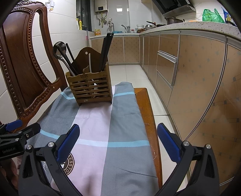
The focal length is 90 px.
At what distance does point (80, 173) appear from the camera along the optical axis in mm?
138

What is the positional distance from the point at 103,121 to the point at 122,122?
60 mm

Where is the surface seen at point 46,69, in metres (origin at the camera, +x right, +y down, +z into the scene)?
(-0.724, -0.282, 0.672)

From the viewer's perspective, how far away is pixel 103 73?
0.267m

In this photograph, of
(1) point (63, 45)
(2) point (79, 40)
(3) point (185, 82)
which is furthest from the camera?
(2) point (79, 40)

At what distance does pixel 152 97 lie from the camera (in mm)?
1056

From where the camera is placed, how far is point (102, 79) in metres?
0.281

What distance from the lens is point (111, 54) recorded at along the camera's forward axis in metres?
2.039

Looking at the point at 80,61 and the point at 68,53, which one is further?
the point at 68,53

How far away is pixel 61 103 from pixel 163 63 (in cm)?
89.9

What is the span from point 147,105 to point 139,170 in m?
0.220

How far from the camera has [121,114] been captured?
28.3 centimetres

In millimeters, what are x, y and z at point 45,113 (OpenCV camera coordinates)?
(-304, 64, 291)

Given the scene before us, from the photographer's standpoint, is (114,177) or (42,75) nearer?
(114,177)

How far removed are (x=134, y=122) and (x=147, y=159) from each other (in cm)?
11.2

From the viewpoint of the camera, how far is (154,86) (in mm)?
1150

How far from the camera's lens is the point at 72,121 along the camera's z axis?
27.7 centimetres

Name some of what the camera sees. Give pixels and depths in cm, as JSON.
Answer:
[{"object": "cloth-covered desk", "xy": [144, 114], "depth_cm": 28.1}, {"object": "glossy metal ladle", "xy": [59, 49], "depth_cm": 24.4}]
